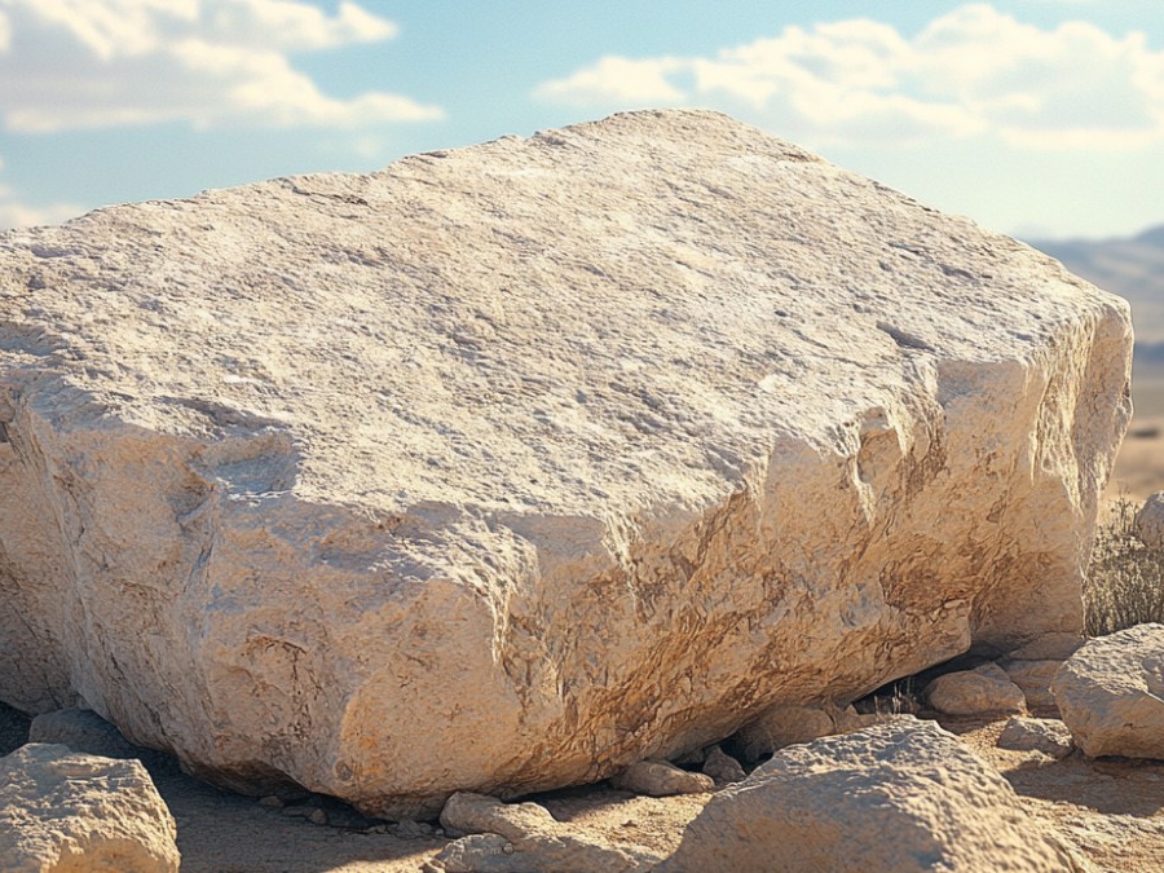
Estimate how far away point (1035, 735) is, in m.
4.375
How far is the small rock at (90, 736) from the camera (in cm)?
409.4
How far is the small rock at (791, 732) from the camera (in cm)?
441.8
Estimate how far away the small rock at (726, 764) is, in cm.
420.7
